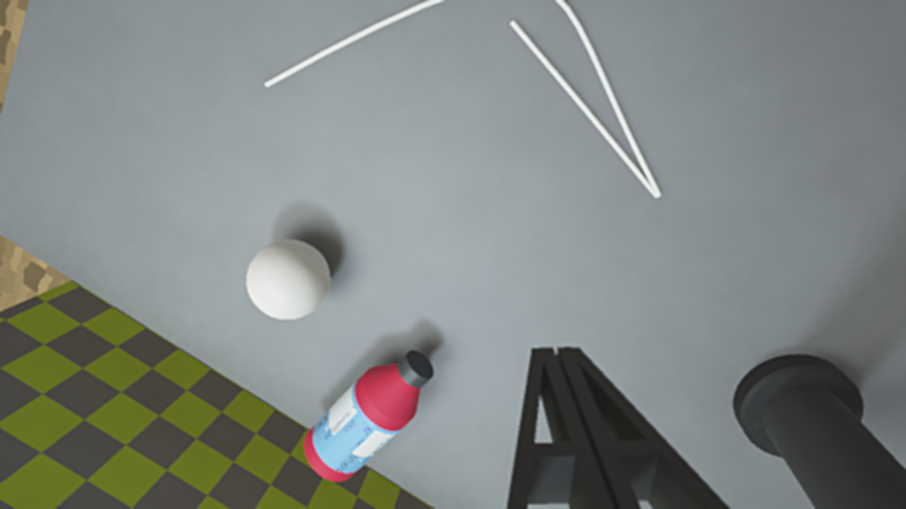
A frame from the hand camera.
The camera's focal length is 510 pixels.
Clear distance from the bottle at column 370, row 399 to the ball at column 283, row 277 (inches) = 2.8
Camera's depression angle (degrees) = 69
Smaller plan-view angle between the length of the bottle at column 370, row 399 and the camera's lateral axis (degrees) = 50
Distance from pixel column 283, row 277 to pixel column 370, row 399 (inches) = 4.9
